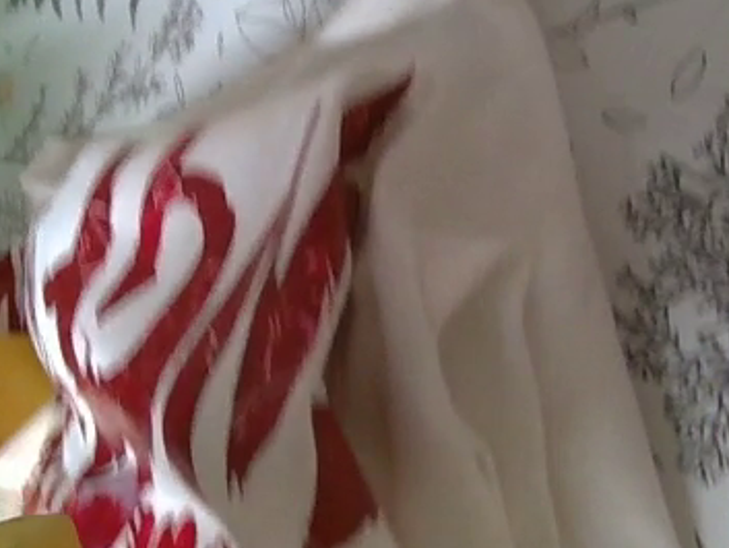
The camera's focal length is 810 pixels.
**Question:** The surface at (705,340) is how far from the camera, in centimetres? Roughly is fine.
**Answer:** That's 12 centimetres.

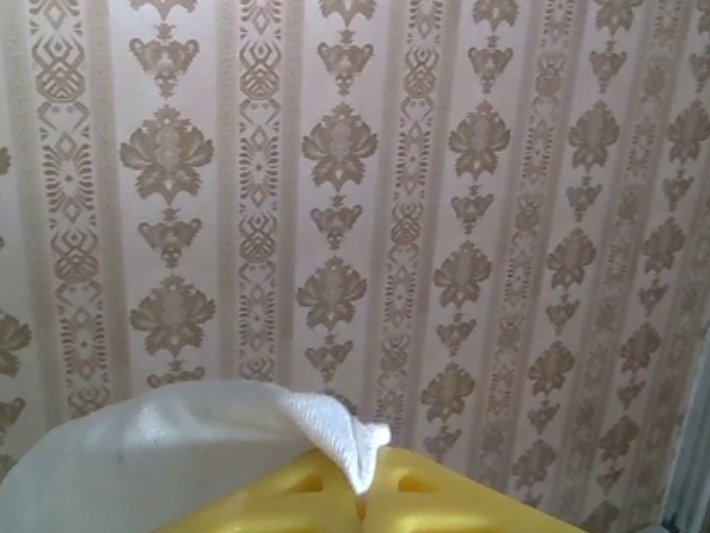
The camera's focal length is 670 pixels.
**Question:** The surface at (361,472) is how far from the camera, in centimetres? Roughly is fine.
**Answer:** That's 8 centimetres.

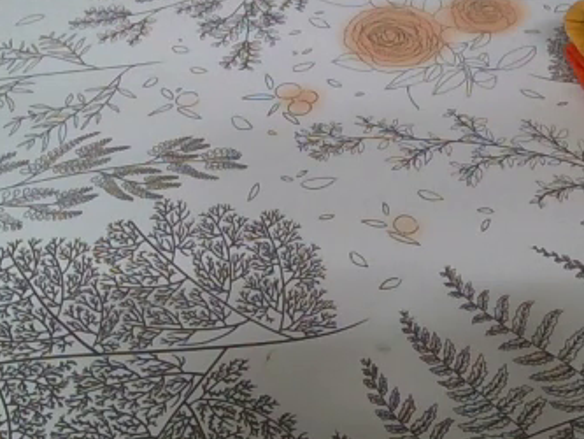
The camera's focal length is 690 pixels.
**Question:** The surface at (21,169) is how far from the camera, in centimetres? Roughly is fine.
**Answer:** That's 23 centimetres.

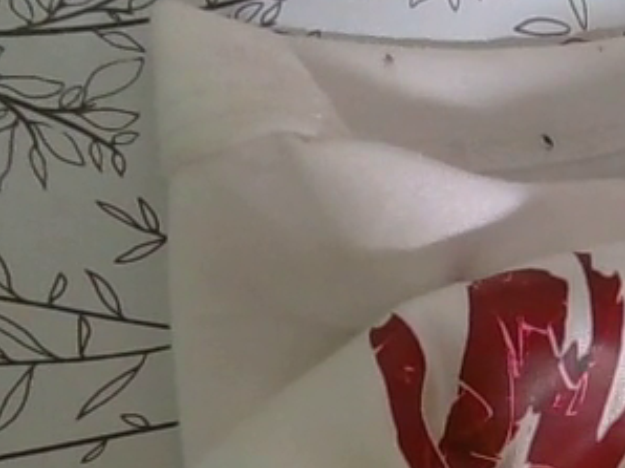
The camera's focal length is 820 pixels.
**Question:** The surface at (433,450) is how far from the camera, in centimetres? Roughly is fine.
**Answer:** That's 8 centimetres.

